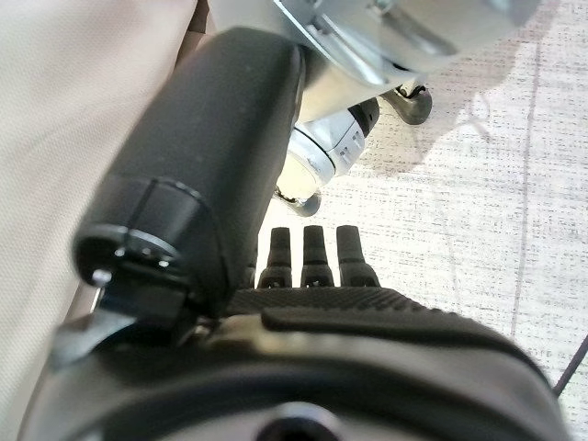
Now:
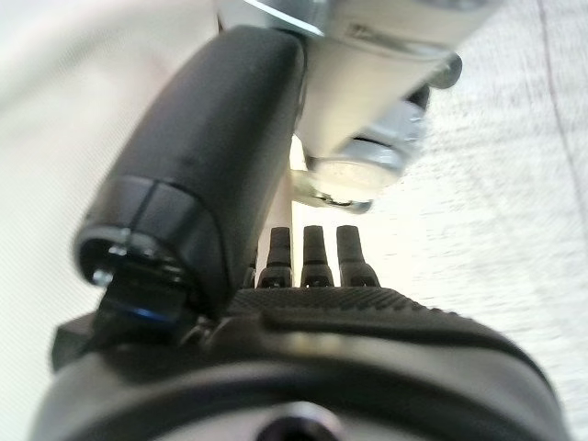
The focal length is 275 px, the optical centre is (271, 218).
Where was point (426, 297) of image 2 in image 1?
hidden
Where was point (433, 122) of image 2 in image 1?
[392, 151]
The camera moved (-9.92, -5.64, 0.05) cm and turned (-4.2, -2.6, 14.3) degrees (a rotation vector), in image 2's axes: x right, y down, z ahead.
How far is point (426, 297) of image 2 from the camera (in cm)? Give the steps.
In image 1: hidden, so can't triangulate
Depth ~ 58.9 cm
